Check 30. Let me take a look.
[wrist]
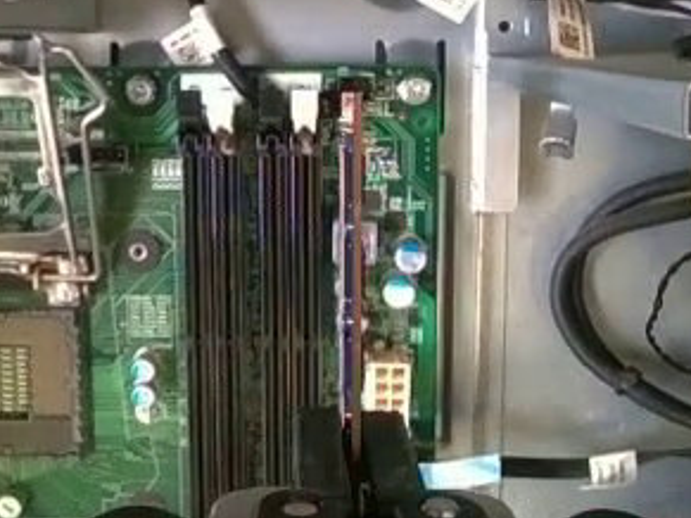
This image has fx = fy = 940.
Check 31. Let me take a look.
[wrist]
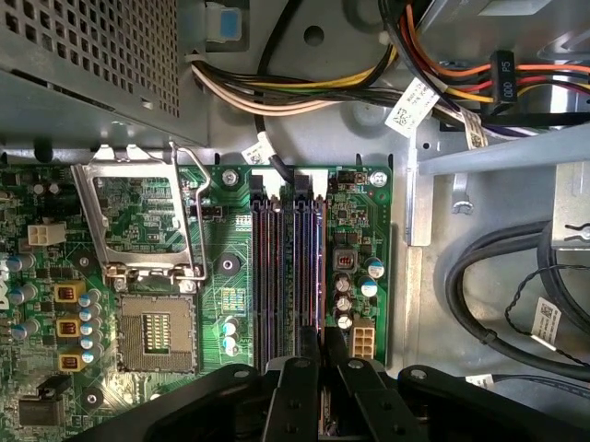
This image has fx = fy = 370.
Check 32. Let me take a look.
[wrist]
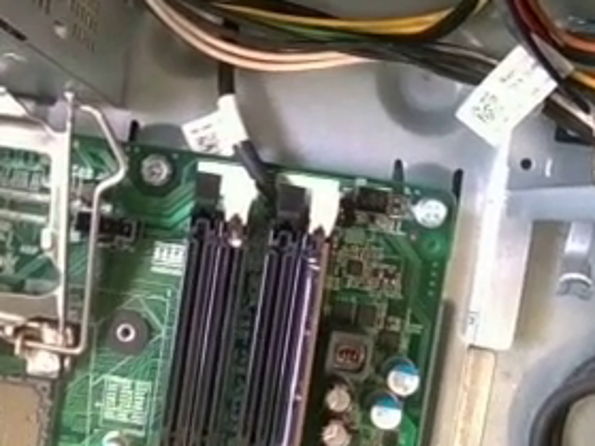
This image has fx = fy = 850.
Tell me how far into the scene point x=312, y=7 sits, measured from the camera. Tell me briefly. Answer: About 22.7 centimetres.
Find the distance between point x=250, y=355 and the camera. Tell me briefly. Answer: Close to 21.4 centimetres.
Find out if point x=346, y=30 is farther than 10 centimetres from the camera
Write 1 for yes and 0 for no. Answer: 1
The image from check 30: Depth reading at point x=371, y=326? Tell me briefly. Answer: It's roughly 25.6 centimetres from the lens.
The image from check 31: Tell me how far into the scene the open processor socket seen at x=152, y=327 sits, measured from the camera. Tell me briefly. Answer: Maybe 18.7 centimetres.
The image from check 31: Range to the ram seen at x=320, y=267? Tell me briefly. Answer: Maybe 17.3 centimetres.
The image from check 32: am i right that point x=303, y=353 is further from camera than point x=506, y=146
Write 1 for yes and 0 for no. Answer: 0
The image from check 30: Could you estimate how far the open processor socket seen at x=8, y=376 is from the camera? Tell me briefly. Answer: About 25.7 centimetres from the camera.
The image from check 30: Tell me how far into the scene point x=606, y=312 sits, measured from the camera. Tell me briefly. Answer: Approximately 27.4 centimetres.
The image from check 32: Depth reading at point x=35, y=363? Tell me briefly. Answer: Its depth is about 21.6 centimetres.
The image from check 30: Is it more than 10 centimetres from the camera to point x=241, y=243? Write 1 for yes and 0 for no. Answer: 1
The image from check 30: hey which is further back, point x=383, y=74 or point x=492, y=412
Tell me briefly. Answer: That would be point x=492, y=412.
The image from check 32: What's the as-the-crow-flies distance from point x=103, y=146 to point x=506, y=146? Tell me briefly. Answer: It's about 10.6 centimetres.
